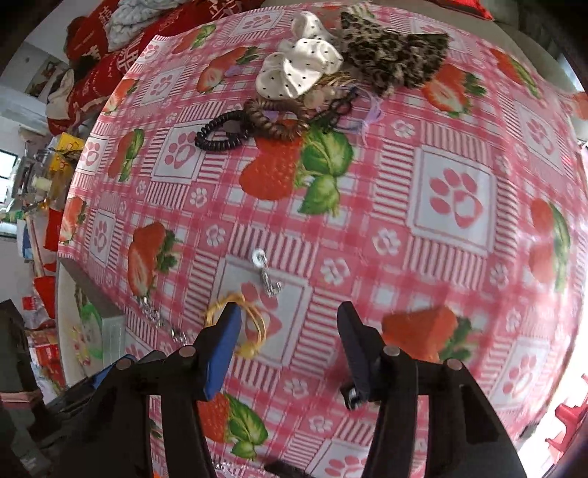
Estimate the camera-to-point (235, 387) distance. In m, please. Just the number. 0.164
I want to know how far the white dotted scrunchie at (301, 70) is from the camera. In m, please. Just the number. 0.141
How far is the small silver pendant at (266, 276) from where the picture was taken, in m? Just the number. 0.164
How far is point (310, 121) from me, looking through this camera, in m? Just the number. 0.161
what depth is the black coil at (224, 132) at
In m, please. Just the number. 0.184
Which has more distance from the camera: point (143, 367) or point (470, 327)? point (470, 327)
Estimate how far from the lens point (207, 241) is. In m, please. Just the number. 0.181
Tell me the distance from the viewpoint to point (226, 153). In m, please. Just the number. 0.184
